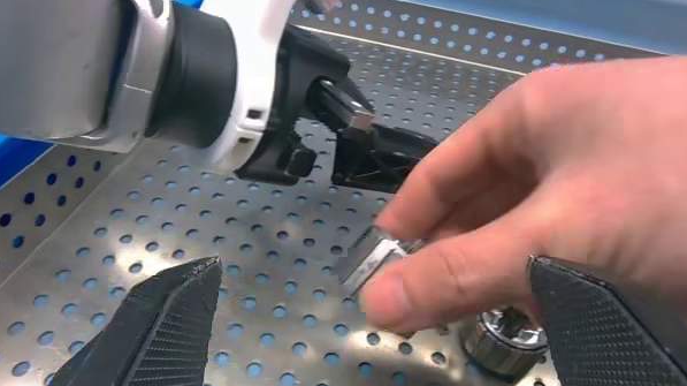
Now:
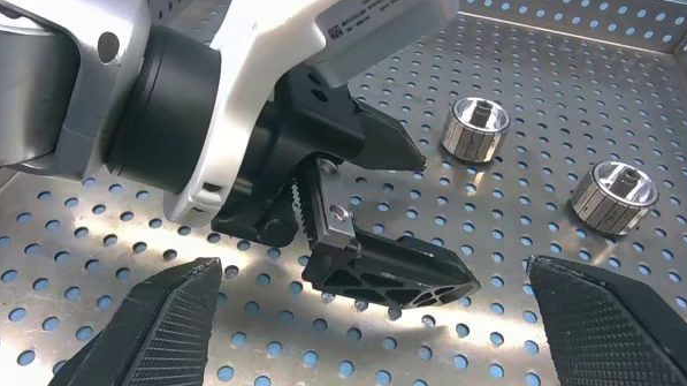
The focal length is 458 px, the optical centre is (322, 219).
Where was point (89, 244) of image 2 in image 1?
hidden
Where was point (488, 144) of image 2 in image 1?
hidden
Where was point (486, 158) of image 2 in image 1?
hidden
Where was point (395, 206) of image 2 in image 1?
hidden
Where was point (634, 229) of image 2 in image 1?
hidden
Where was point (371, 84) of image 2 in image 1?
hidden
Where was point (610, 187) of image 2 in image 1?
hidden
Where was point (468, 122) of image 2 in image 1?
hidden
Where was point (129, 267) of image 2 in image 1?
hidden
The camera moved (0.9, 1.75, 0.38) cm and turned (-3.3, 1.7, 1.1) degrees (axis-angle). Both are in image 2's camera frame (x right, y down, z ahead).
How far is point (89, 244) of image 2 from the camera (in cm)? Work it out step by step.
In image 1: hidden, so can't triangulate
Depth by eye ≈ 21.0 cm
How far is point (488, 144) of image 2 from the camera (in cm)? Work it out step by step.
In image 1: hidden, so can't triangulate
Depth by eye ≈ 26.8 cm
